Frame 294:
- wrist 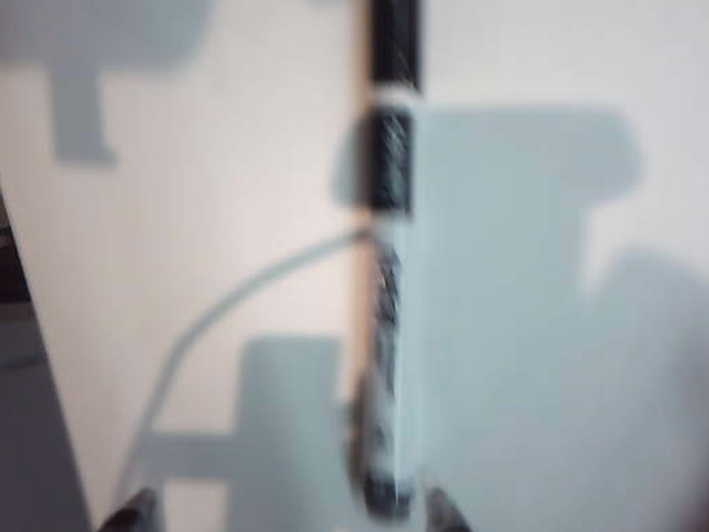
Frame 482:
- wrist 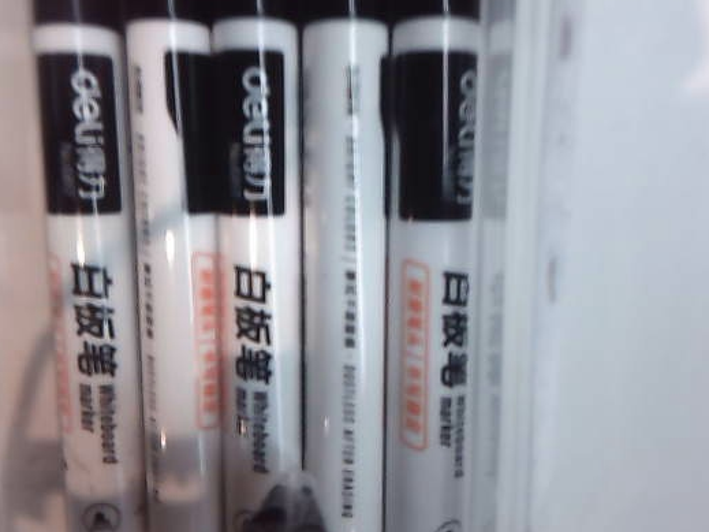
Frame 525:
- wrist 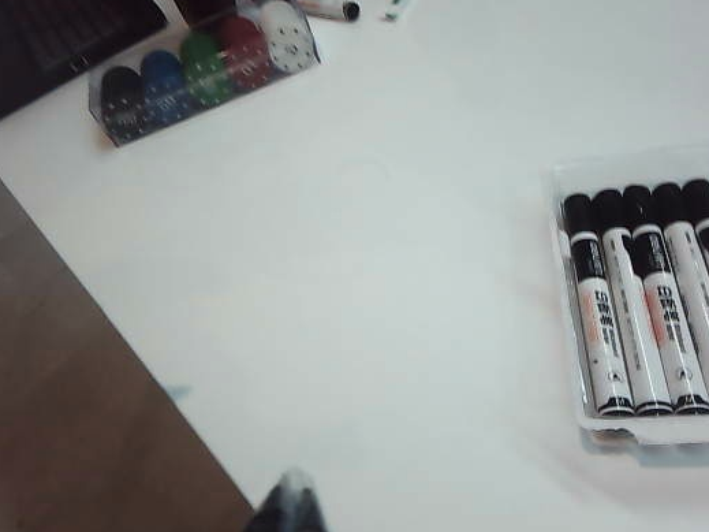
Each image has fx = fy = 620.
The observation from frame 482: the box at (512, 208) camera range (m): 0.108
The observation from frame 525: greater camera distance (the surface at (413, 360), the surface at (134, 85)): surface at (134, 85)
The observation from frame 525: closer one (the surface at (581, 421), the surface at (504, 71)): surface at (581, 421)
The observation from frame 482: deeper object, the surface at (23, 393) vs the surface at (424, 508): surface at (23, 393)
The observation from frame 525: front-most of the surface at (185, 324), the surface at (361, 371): surface at (361, 371)
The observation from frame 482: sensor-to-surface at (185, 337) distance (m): 0.111
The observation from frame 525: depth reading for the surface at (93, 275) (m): 0.460
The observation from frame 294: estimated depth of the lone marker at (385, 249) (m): 0.175
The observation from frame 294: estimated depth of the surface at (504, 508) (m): 0.179
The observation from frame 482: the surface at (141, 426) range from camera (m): 0.117
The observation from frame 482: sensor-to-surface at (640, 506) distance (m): 0.128
